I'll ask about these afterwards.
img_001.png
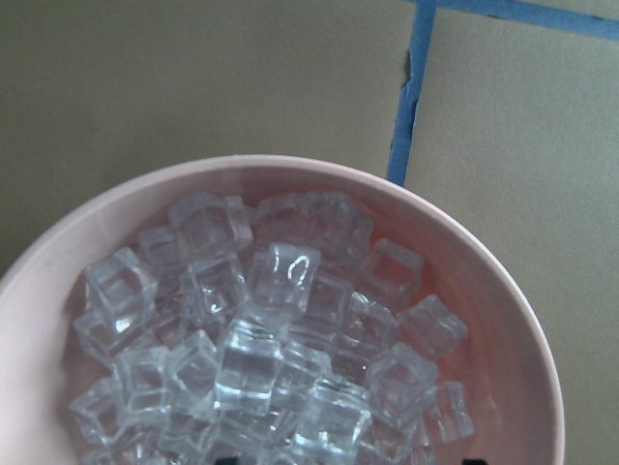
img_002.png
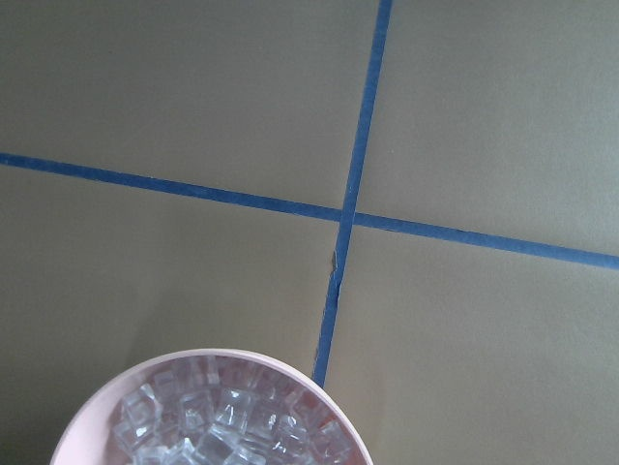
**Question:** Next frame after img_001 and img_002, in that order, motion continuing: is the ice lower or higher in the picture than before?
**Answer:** lower

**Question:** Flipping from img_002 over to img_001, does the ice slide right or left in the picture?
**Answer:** right

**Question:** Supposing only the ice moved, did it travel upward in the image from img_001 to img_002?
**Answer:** no

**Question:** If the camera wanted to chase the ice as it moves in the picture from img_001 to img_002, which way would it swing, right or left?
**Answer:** left

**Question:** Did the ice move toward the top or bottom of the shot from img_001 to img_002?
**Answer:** bottom

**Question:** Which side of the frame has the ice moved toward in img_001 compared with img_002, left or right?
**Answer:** right

